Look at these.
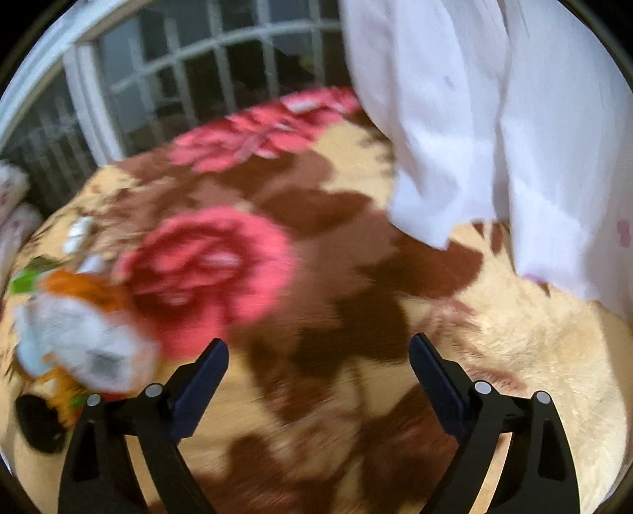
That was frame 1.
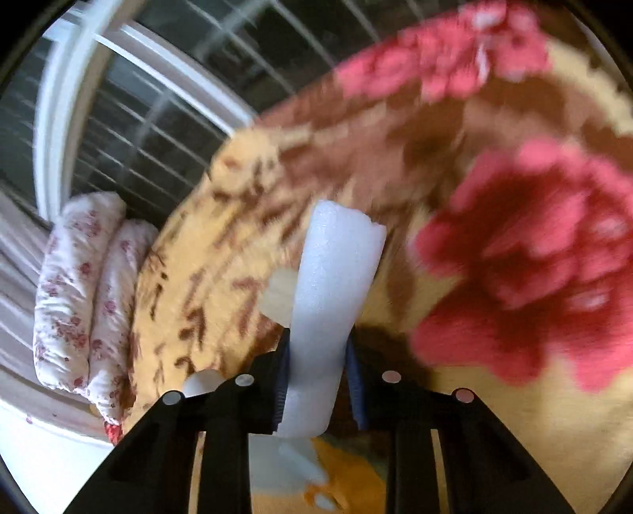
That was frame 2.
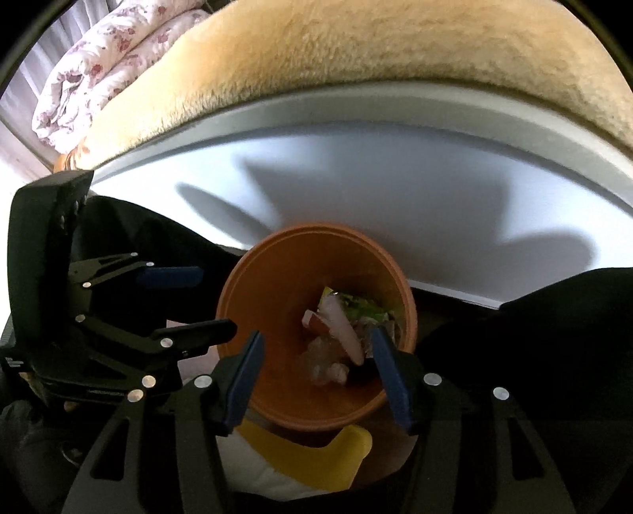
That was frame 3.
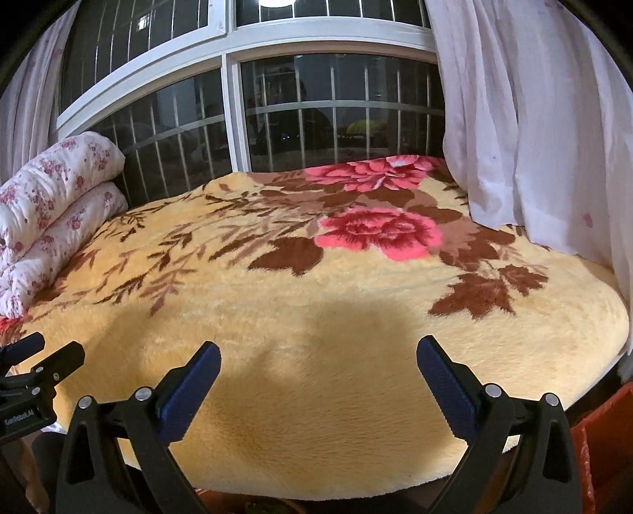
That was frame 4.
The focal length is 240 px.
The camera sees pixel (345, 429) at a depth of 0.125m.
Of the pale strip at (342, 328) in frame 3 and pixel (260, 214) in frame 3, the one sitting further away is the pale strip at (342, 328) in frame 3.
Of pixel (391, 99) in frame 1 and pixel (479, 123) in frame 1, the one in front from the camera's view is pixel (479, 123) in frame 1.
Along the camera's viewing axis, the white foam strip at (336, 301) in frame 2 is 0.091m out.
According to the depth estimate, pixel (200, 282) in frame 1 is 0.187m from the camera.
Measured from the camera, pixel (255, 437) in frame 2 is 0.112m away.
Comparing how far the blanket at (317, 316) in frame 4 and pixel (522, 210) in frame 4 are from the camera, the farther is pixel (522, 210) in frame 4.
